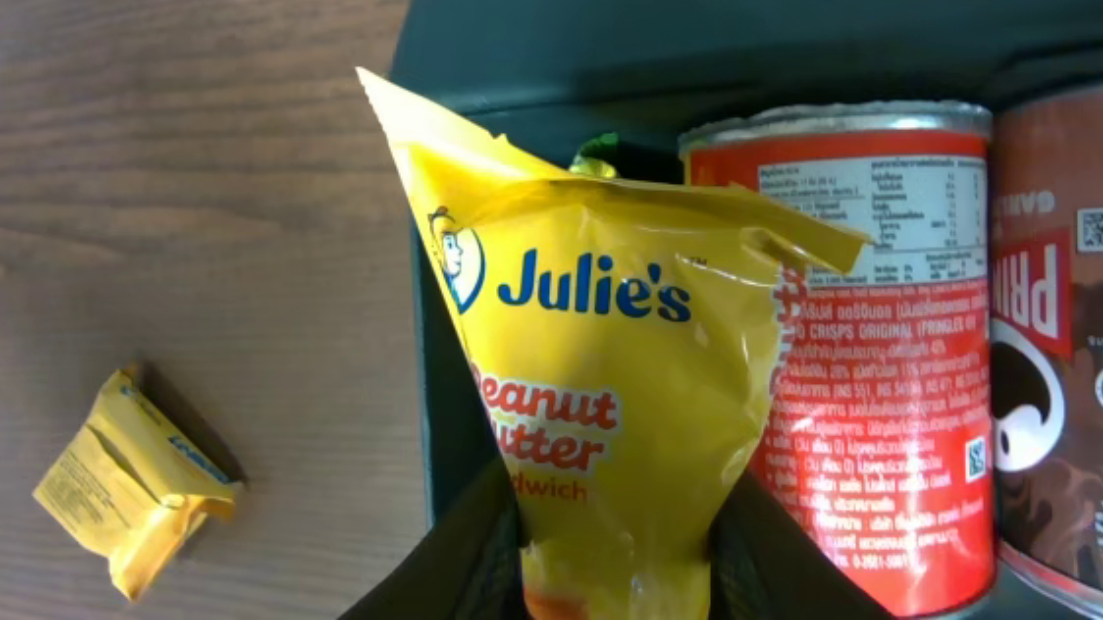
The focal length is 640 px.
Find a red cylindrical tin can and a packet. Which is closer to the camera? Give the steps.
Red cylindrical tin can: pixel (872, 462), depth ~ 12.2 cm
Packet: pixel (130, 491), depth ~ 24.0 cm
Compare the depths: 12.2 < 24.0
Answer: red cylindrical tin can
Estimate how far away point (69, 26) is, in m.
0.276
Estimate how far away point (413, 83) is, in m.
0.134
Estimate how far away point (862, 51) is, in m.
0.109
